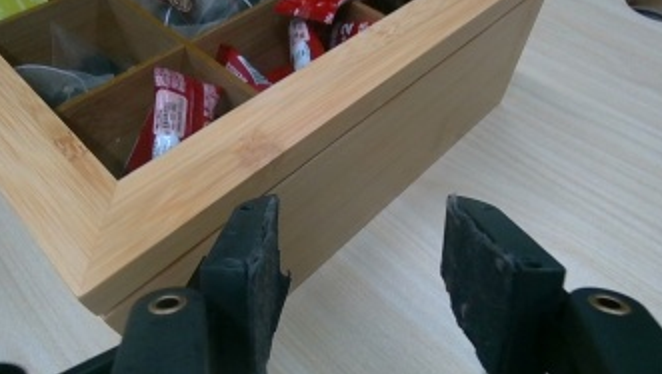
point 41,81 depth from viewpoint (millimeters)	181
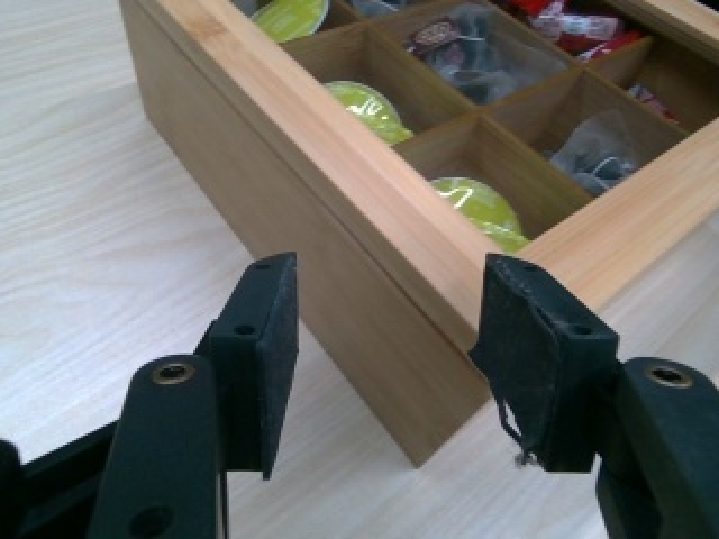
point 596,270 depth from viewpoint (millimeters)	131
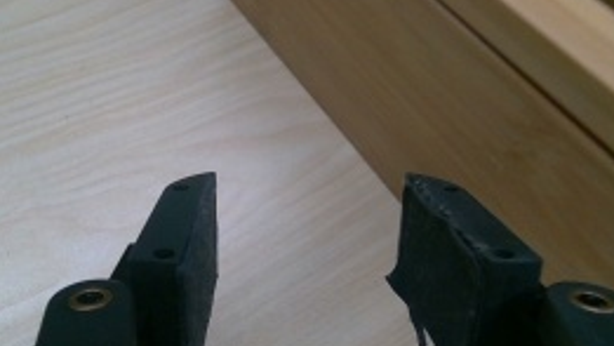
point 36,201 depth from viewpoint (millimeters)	170
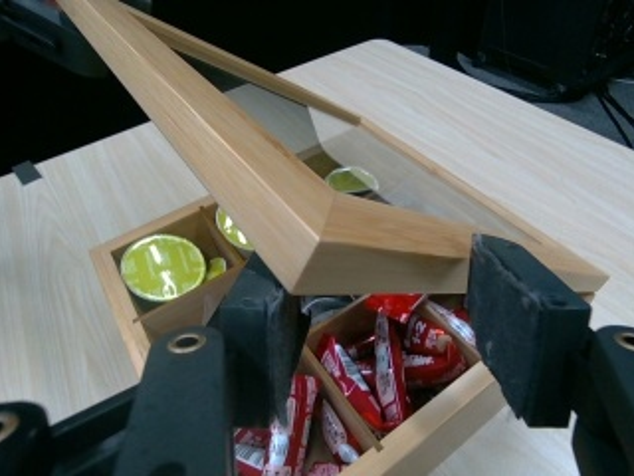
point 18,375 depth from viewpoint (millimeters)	330
